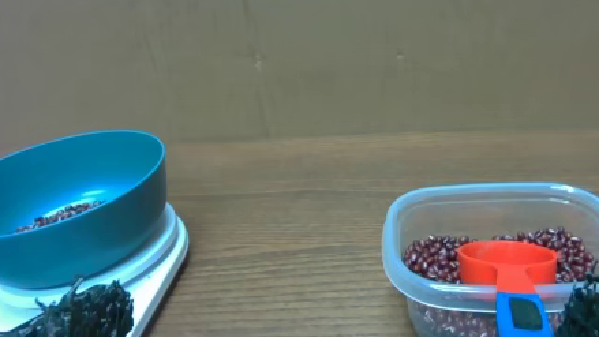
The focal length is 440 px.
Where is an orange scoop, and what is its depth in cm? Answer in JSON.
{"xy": [491, 265], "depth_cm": 27.4}
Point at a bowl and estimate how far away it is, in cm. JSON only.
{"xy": [90, 167], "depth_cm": 42.7}
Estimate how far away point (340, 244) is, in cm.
41.3
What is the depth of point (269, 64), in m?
0.602
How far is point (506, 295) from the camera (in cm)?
22.5
